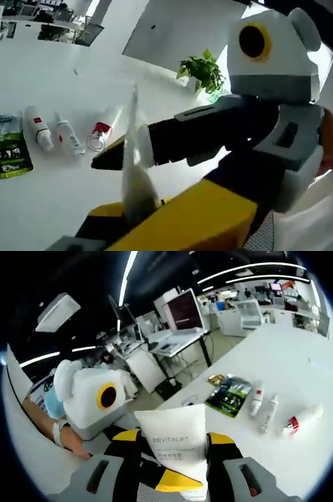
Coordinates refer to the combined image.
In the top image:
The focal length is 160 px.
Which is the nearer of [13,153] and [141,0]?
[13,153]

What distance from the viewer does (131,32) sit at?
2746mm

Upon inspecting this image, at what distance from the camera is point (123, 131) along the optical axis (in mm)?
389

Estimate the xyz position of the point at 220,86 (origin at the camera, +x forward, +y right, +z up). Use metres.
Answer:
(1.190, 0.443, 0.312)

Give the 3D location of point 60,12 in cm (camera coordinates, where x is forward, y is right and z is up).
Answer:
(224.9, -226.3, 261.8)

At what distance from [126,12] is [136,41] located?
832 millimetres

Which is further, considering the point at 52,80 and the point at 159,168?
the point at 52,80

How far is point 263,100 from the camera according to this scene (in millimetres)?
97

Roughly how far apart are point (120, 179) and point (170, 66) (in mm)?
2872

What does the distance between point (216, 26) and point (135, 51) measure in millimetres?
1823

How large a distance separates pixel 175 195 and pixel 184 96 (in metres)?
0.788

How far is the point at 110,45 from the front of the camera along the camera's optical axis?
2662 millimetres

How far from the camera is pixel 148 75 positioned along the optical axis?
1.003m

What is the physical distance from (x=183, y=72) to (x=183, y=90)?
0.194 m

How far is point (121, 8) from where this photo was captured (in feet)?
7.291

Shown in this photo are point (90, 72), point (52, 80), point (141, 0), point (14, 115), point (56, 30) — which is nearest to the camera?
point (14, 115)

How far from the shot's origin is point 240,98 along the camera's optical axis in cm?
11.3

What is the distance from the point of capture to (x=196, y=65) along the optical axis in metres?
1.114

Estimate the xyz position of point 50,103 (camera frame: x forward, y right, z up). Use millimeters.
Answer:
(316, -288, 58)

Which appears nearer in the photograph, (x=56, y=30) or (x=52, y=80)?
(x=52, y=80)

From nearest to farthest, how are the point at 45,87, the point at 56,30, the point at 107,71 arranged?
the point at 45,87
the point at 107,71
the point at 56,30

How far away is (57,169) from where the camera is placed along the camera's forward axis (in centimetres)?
20.7

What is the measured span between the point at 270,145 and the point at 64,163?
0.281 meters
